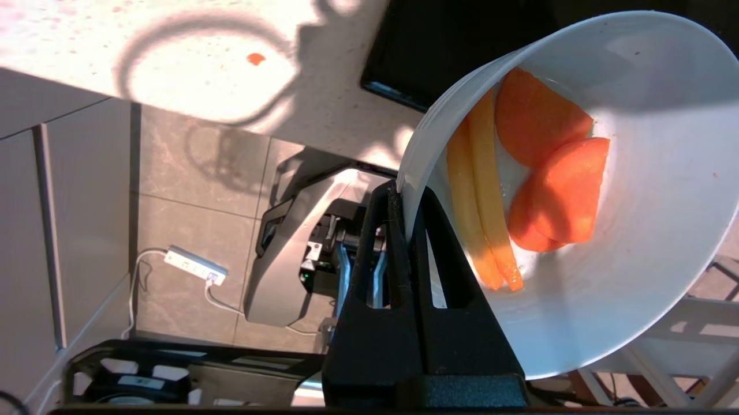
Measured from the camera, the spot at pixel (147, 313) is 146 centimetres away.
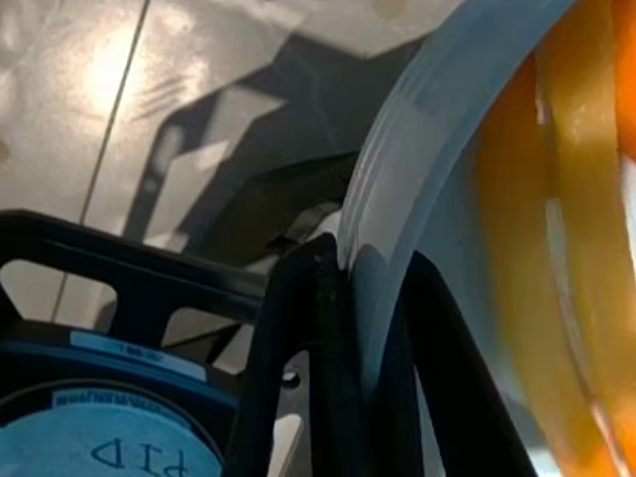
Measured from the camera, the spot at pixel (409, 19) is 78 centimetres away.
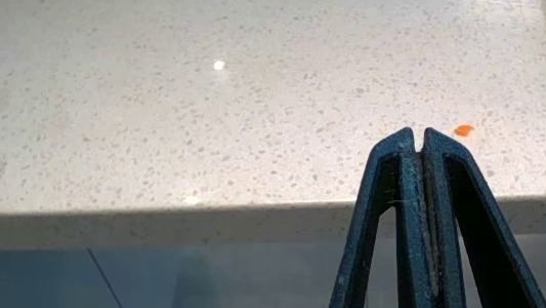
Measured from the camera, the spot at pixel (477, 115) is 44 centimetres away.
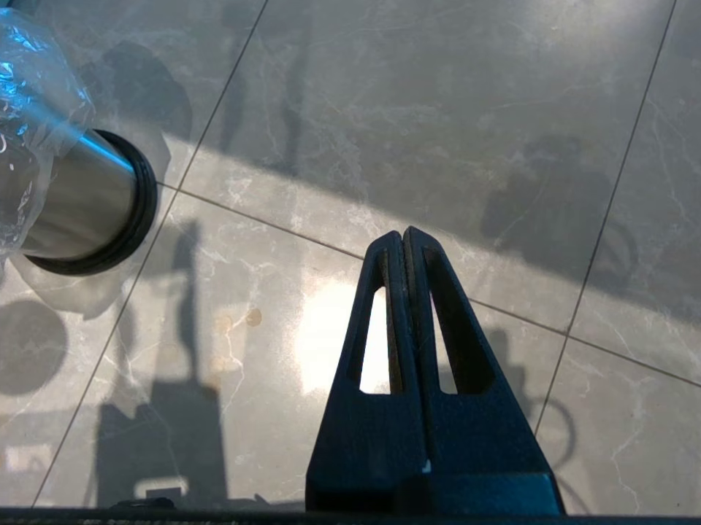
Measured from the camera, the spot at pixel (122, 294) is 69 centimetres away.
